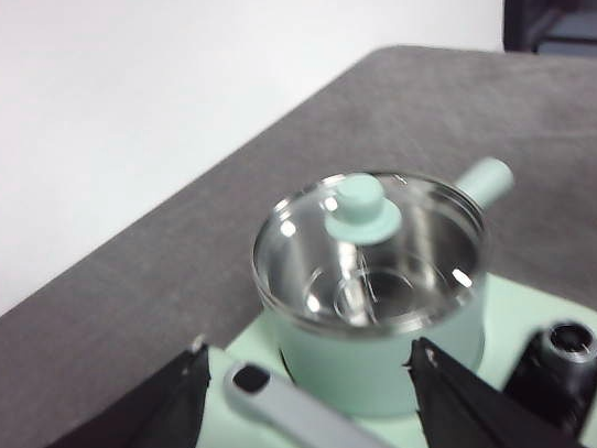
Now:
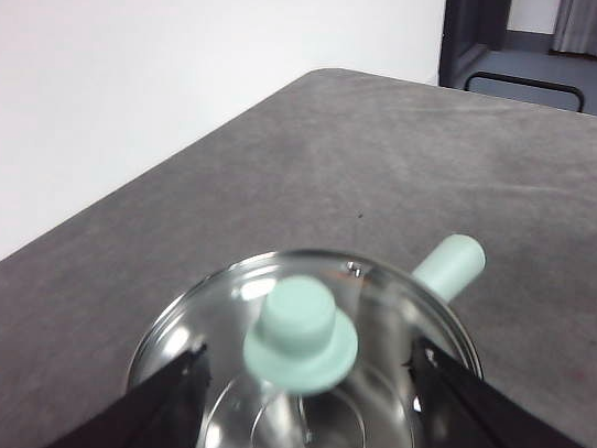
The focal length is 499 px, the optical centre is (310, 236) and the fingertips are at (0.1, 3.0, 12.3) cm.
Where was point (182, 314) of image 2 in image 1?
[288, 212]
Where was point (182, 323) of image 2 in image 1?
[288, 218]
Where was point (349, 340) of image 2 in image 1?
[394, 214]
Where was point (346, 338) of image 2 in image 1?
[391, 211]
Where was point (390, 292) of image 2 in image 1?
[427, 195]
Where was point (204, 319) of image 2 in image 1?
[302, 221]
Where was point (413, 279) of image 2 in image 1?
[444, 183]
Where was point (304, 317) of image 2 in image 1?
[362, 193]
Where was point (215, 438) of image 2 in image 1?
[313, 303]
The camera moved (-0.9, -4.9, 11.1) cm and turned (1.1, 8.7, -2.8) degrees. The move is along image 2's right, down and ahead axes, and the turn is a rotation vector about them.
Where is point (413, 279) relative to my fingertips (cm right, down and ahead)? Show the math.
Same point in image 1: (444, 183)
Lens distortion: small
With the camera's turn undone = (444, 183) rotated by (-1.1, -8.7, 2.8) degrees = (367, 199)
Shift in y = 199 - 279 = -80 px
Pixels from centre = 199 - 236 = -37 px
Depth = (focal length * move down - pixels from centre * move ahead) / shift = (499 * (-4.9) - (-37) * 11.1) / (-80) = (-2445.1 - (-410.7)) / (-80) = -2034.4 / (-80) = 25.4 cm
Right of the camera = (x - centre x) * depth / focal length = (413 - 310) * 25.4 / 499 = 5.2 cm
Down from the camera = (y - centre y) * depth / focal length = (279 - 236) * 25.4 / 499 = 2.2 cm
Offset = (right, down, depth) - fingertips = (5.2, 2.2, 25.4) - (0.1, 3.0, 12.3) = (5.1, -0.8, 13.1) cm
Between the fingers? no
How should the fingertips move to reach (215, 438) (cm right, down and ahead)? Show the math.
Same point in image 1: (313, 303)
Lens distortion: small
With the camera's turn undone = (313, 303) rotated by (-1.1, -8.7, 2.8) degrees = (233, 312)
Shift in y = 312 - 438 = -126 px
Pixels from centre = 312 - 236 = 76 px
Depth = (focal length * move down - pixels from centre * move ahead) / shift = (499 * (-4.9) - 76 * 11.1) / (-126) = (-2445.1 - 843.6) / (-126) = -3288.7 / (-126) = 26.1 cm
Right of the camera = (x - centre x) * depth / focal length = (215 - 310) * 26.1 / 499 = -5.0 cm
Down from the camera = (y - centre y) * depth / focal length = (438 - 236) * 26.1 / 499 = 10.6 cm
Offset = (right, down, depth) - fingertips = (-5.0, 10.6, 26.1) - (0.1, 3.0, 12.3) = (-5.1, 7.6, 13.8) cm
Between the fingers? no
